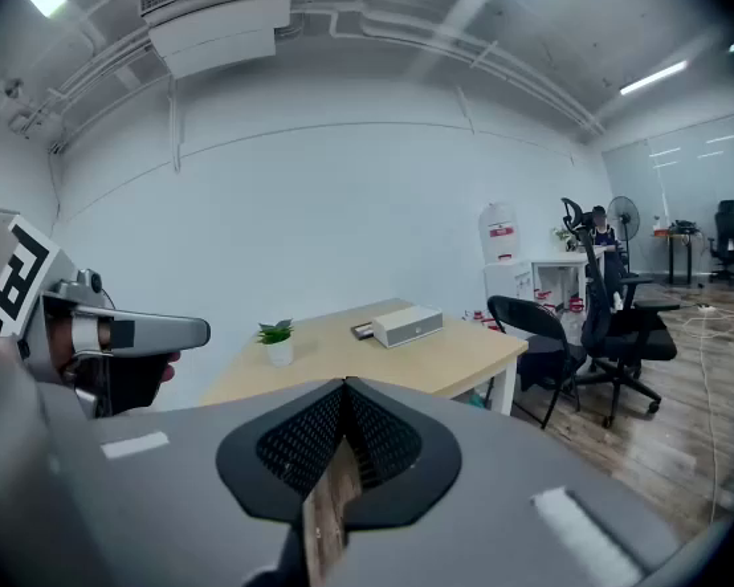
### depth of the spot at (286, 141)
approx. 44.4 inches

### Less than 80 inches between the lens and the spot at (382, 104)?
yes

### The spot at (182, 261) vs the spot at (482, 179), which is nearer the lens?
the spot at (182, 261)

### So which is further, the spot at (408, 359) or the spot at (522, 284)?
the spot at (522, 284)

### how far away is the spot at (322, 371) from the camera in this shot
approx. 23.5 inches

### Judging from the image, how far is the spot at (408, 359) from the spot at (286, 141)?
approx. 61.1 inches

